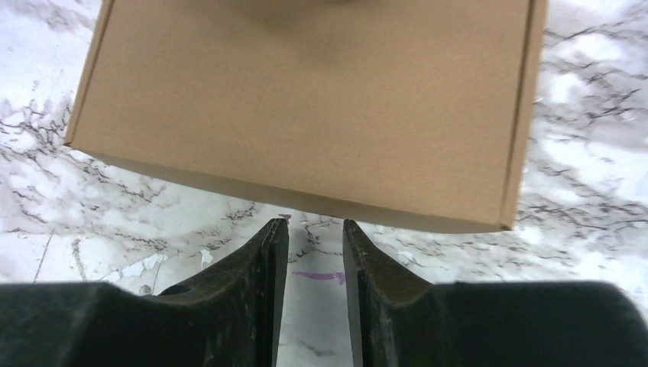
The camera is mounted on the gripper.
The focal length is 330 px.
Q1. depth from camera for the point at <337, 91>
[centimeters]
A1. 13.7 cm

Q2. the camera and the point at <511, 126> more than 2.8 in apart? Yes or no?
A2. yes

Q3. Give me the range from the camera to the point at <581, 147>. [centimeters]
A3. 15.5 cm

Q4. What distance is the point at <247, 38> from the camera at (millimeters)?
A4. 146 mm

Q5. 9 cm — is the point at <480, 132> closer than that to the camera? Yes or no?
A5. no

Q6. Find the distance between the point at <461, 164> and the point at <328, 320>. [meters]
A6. 0.095 m

